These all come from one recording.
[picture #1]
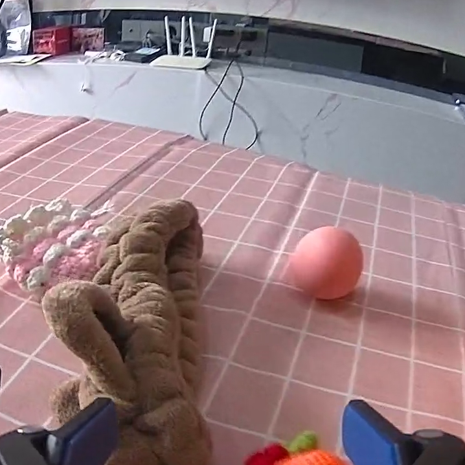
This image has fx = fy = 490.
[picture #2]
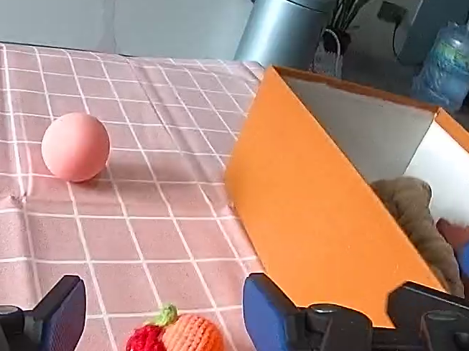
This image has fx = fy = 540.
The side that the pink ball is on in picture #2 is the left.
